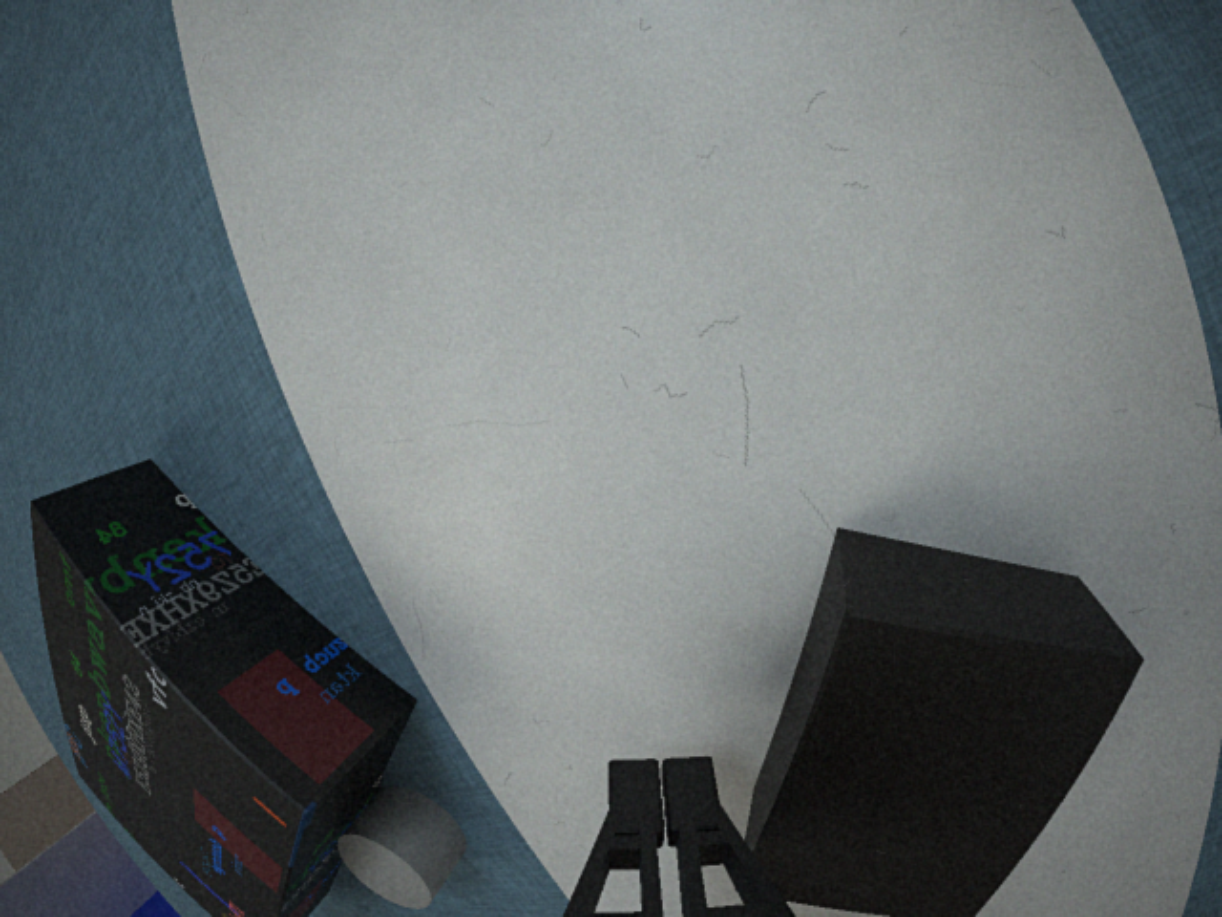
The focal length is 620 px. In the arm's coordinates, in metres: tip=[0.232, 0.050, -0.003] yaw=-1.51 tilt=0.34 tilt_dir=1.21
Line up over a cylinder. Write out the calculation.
Cylinder: at (403, 847)
Where the gripper would land: (682, 703)
Error right in the image: about -0.078 m
Error up in the image: about -0.063 m
Image right, in the arm's axes = (cos(yaw), sin(yaw)) = (cos(-1.51), sin(-1.51)) = (0.061, -0.998)
Image up, in the arm's axes = (-sin(yaw), cos(yaw)) = (0.998, 0.061)
Move = error right * image right + error up * image up = -0.078 * (0.061, -0.998) + (-0.063) * (0.998, 0.061) = (-0.068, 0.074) m
New position = tip + move = (0.232, 0.050) + (-0.068, 0.074) = (0.164, 0.124) m
Distance to move = sqrt((-0.068)^2 + 0.074^2) = 0.100 m
Lined up to begin with (within 0.02 m)? 0.100 >= 0.02, so no
